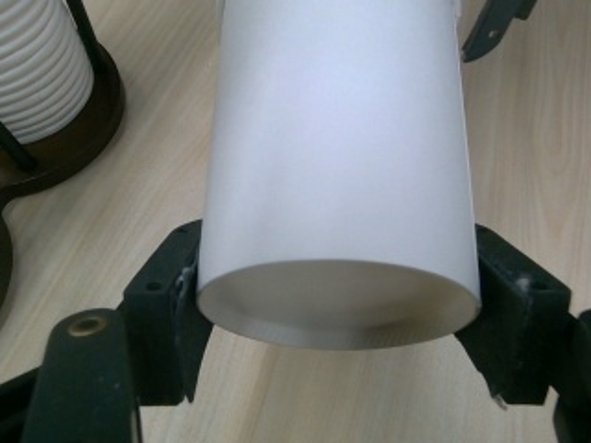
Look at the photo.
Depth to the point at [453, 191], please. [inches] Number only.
2.7
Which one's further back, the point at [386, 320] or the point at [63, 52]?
point at [63, 52]
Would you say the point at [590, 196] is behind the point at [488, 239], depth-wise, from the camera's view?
Yep
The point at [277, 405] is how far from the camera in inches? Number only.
6.3
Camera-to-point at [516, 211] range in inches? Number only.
8.4
